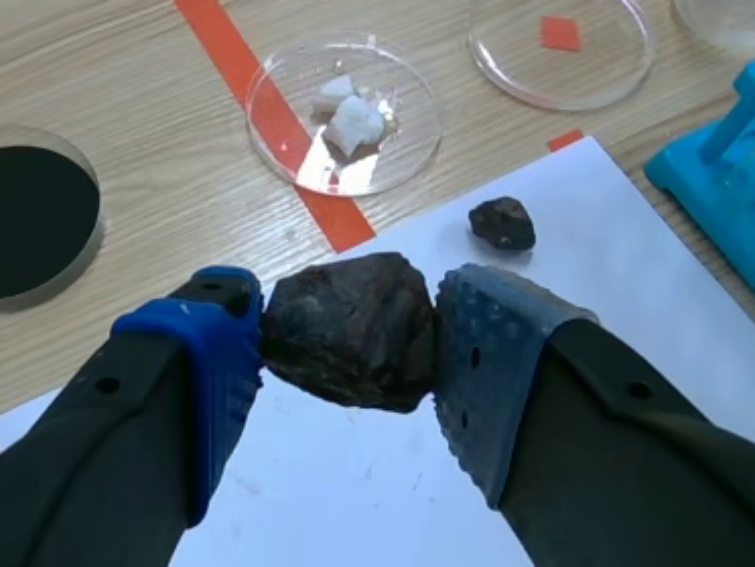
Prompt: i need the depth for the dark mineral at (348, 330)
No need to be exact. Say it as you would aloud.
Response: Five inches

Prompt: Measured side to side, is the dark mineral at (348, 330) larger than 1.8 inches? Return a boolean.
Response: False

